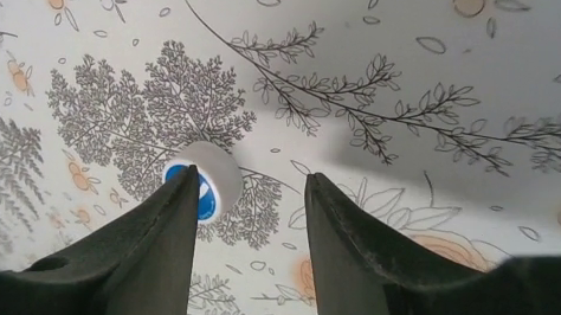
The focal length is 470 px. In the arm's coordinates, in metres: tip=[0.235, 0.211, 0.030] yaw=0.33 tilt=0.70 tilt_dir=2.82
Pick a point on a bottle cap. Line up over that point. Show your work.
Bottle cap: at (210, 188)
Spot straight below the gripper: (287, 150)
Offset right in the image ≈ -0.024 m
Offset up in the image ≈ -0.017 m
Image right, in the arm's axes = (cos(yaw), sin(yaw)) = (cos(0.33), sin(0.33)) = (0.946, 0.324)
Image up, in the arm's axes = (-sin(yaw), cos(yaw)) = (-0.324, 0.946)
Move = offset right · image right + offset up · image up = -0.024 · (0.946, 0.324) + (-0.017) · (-0.324, 0.946) = (-0.017, -0.024) m
New position = tip + move = (0.235, 0.211) + (-0.017, -0.024) = (0.218, 0.187) m
Length of the move = √((-0.017)² + (-0.024)²) = 0.029 m
Lined up before the move (within 0.02 m)? 0.029 ≥ 0.02, so no
